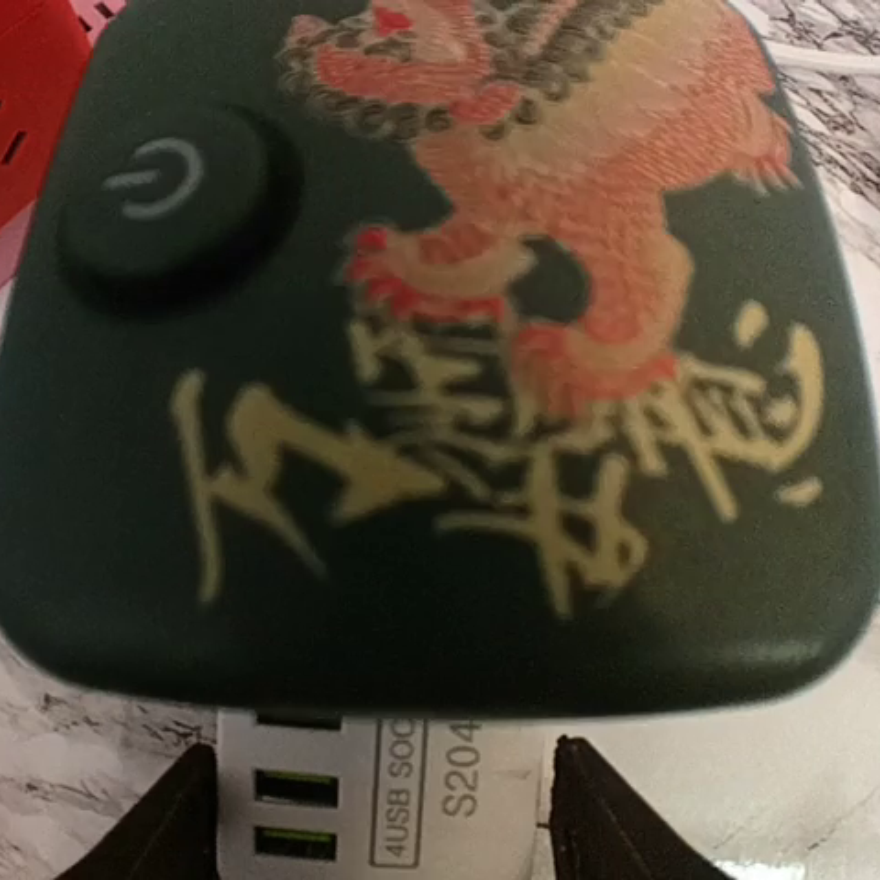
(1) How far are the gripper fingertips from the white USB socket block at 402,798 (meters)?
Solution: 0.013 m.
